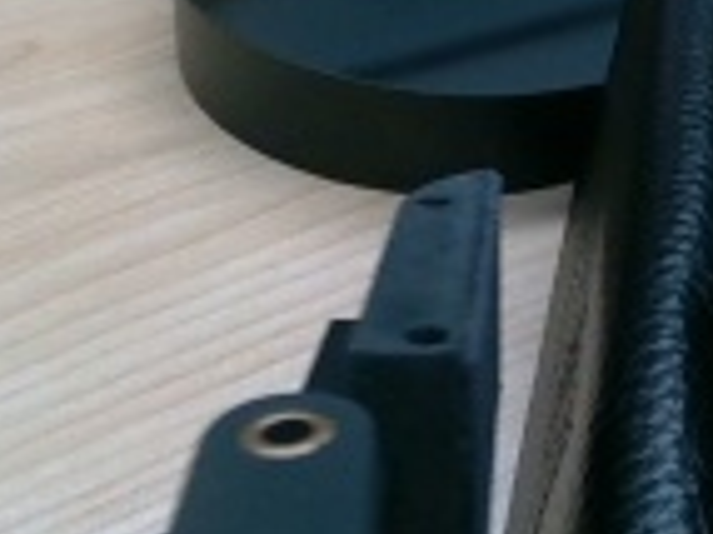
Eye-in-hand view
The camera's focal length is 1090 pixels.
Prompt: What distance is point (271, 461) from the camera at, in centimeters? A rough figure will do. Leave out the unit.
Response: 7

Prompt: What distance is point (117, 257) from the camera at, in centimeters? A rough figure will do. Leave out the unit.
Response: 25

Prompt: What distance is the wallet at (675, 262) from the camera at, in centimeters? A rough figure will do. Leave out the unit.
Response: 12

Prompt: What distance is point (471, 291) from the camera at, in centimeters? A rough figure will do. Leave out the unit.
Response: 9

Prompt: What distance is point (82, 461) from the camera at, in centimeters? A rough figure will do. Leave out the unit.
Response: 21

